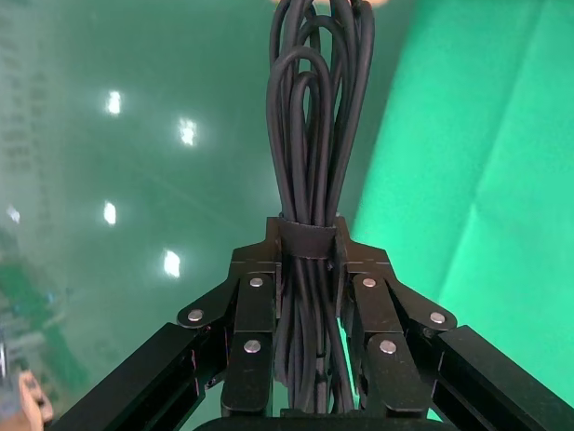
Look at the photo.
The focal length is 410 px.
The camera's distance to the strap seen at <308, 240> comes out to 147 mm.
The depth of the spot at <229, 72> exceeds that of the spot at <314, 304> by 392 mm.
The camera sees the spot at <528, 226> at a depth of 322 mm.
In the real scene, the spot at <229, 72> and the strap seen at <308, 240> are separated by 448 mm, point to point.
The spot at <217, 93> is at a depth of 561 mm.
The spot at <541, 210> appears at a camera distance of 315 mm.
